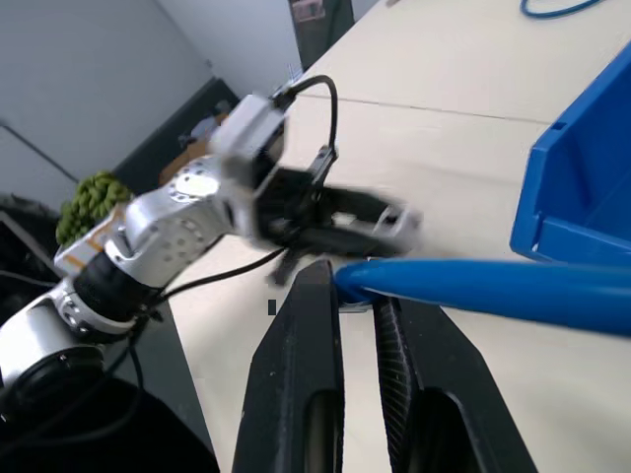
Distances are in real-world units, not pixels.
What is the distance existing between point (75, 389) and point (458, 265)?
333 millimetres

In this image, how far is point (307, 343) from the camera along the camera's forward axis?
6.5 centimetres

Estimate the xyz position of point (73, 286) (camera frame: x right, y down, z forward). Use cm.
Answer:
(-18.1, 3.8, 29.4)

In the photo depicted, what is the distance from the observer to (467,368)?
6.3 centimetres

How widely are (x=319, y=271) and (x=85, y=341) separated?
0.288 metres

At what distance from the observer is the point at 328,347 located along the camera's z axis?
0.211 ft

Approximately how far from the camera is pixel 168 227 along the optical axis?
272 mm

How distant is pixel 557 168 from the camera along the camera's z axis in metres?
0.198

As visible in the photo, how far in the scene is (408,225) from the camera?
0.234m

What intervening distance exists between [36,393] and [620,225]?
1.323 ft

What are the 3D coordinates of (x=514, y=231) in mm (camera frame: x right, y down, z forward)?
(111, -3, 211)

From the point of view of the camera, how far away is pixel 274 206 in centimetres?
24.8

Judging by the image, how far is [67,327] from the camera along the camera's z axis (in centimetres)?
29.9

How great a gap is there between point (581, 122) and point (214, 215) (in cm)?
23.0

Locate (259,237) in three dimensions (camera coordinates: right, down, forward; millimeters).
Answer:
(-34, 1, 261)

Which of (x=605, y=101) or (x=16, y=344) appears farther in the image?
(x=16, y=344)

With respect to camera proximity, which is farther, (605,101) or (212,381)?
(212,381)

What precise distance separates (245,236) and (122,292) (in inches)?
4.06

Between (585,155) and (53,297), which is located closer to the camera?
(585,155)

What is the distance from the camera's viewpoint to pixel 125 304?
0.293m
